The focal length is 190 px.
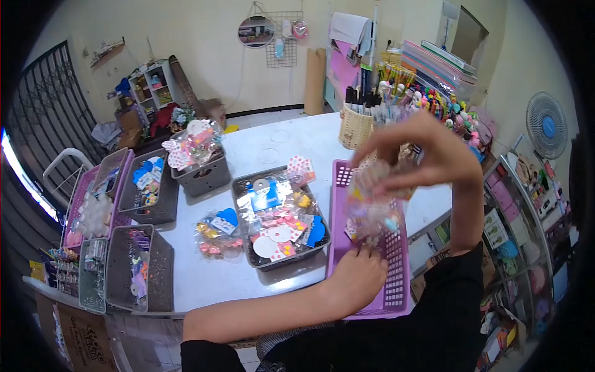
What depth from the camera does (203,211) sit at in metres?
0.33

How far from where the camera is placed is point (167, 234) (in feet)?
0.97

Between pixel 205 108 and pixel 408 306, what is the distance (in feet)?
7.82

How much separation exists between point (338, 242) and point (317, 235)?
9.0 centimetres

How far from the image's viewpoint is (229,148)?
43.8cm

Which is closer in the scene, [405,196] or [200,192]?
[405,196]

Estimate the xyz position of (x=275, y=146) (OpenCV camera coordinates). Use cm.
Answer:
(-4.2, -8.3, 44.1)

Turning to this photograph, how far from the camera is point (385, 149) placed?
0.513 feet

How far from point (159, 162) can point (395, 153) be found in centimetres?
38.8

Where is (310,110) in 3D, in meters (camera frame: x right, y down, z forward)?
(0.219, -0.907, 2.327)

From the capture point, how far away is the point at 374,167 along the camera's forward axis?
0.16m

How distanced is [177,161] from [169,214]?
3.88 inches

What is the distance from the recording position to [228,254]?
285 millimetres

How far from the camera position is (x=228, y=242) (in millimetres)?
275

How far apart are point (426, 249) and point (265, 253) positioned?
1.62m

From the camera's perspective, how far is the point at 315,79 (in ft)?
6.78

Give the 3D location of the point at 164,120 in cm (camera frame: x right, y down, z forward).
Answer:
(-139.6, -66.6, 164.8)

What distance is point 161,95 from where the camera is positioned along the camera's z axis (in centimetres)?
164.2

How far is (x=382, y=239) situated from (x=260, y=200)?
21.6cm
